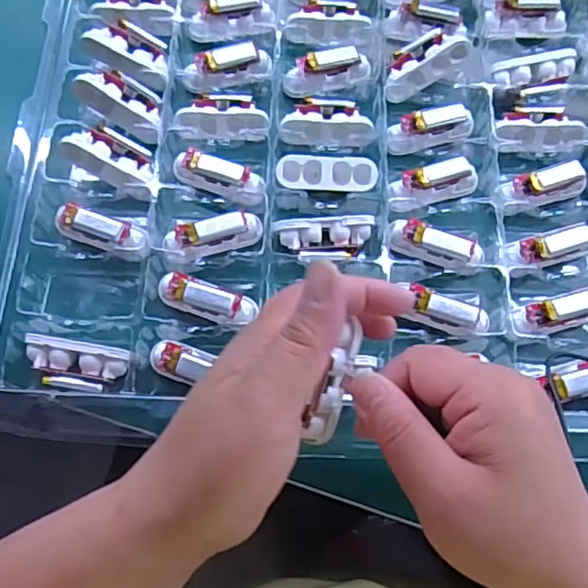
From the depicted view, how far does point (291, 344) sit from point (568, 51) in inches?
12.98

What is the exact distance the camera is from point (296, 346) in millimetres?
213

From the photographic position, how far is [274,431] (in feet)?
0.67

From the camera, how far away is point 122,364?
13.54 inches

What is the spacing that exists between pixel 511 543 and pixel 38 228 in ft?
1.02

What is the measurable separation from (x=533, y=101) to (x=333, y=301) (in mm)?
274

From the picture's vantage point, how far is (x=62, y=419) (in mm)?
341

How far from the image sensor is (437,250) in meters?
0.36

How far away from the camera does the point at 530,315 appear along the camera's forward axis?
353 millimetres

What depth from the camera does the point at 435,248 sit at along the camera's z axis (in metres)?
0.36

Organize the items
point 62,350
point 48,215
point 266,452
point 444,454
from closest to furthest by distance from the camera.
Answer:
point 266,452 → point 444,454 → point 62,350 → point 48,215

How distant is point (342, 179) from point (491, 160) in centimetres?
9.9

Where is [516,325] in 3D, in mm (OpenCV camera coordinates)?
(133, 19, 356)

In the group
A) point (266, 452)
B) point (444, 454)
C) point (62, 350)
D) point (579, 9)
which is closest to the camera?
point (266, 452)

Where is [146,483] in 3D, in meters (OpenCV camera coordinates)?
(-0.054, 0.069, 0.218)

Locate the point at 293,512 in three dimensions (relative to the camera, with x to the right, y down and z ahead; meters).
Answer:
(0.000, 0.147, 0.400)

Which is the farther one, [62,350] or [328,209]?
[328,209]

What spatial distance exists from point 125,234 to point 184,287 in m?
0.05

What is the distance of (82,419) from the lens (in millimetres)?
349

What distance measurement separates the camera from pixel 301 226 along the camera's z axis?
1.217 feet

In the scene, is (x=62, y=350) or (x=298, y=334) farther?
(x=62, y=350)

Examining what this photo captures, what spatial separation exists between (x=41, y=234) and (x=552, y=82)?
1.173 ft
